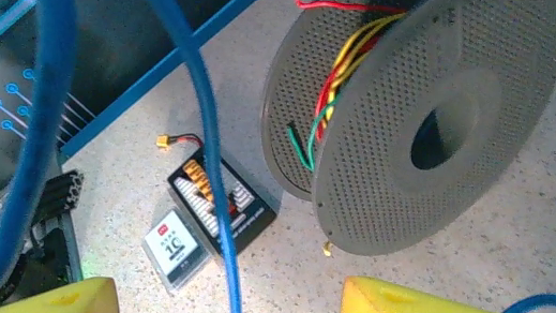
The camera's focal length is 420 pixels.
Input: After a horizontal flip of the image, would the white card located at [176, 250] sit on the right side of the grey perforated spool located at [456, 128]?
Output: Yes
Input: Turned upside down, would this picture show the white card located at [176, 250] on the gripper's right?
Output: Yes
